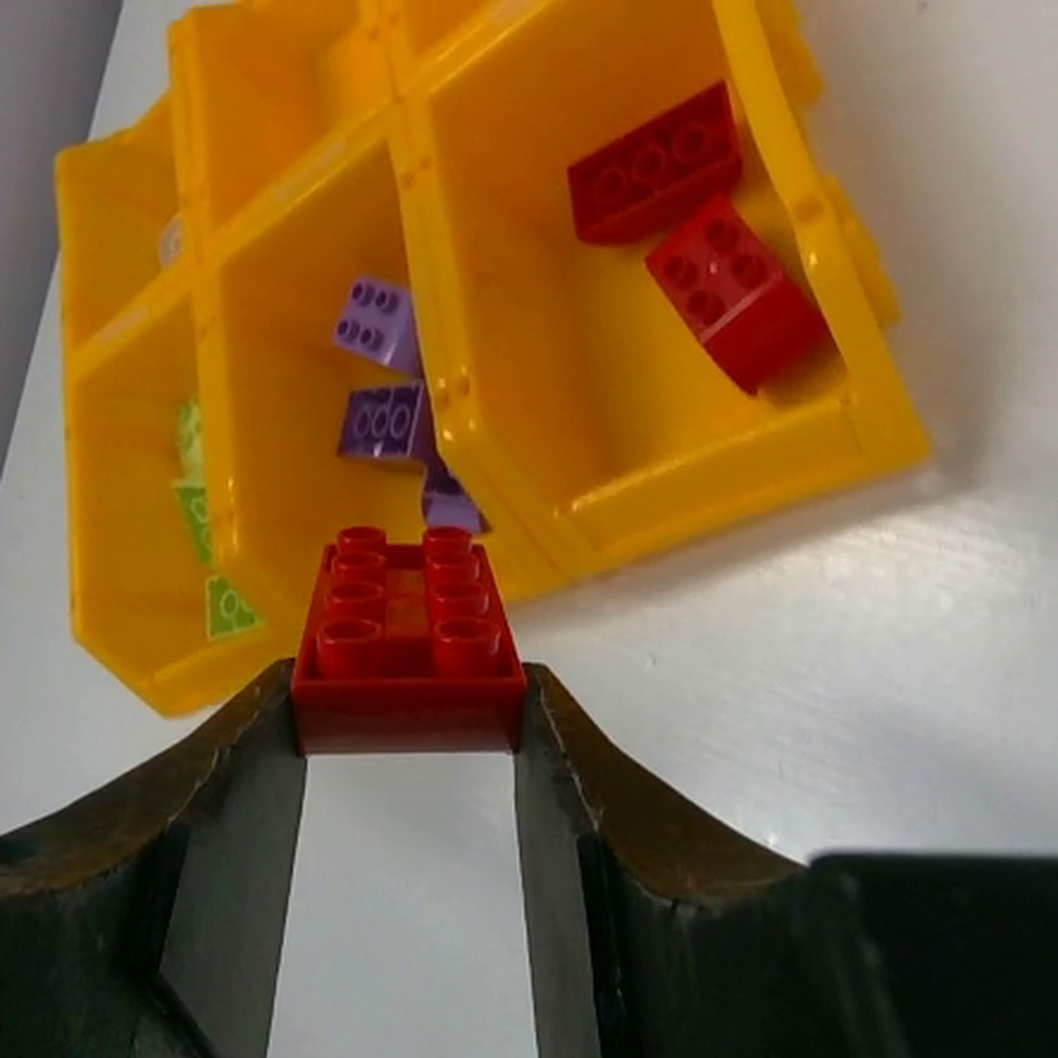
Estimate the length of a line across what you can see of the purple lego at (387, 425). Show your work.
True size ≈ 3.0 cm
Opposite edges: (387, 387), (387, 458)
Size in the image = 458 − 387 = 71 px
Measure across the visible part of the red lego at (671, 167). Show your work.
True size ≈ 6.2 cm
Opposite edges: (575, 222), (735, 131)
Size in the image = √((735 − 575)² + (222 − 131)²) = 184 px
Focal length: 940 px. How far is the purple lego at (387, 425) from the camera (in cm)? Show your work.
Depth = focal length × true size ÷ size in the image = 940 × 3.0 ÷ 71 = 39.7 cm
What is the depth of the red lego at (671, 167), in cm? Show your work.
Depth = focal length × true size ÷ size in the image = 940 × 6.2 ÷ 184 = 31.7 cm
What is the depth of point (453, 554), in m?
0.166
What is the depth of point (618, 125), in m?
0.344
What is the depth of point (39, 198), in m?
0.706
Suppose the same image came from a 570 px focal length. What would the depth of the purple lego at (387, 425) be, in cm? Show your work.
Depth = focal length × true size ÷ size in the image = 570 × 3.0 ÷ 71 = 24.1 cm
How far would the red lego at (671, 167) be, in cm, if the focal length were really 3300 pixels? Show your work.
Depth = focal length × true size ÷ size in the image = 3300 × 6.2 ÷ 184 = 111.2 cm
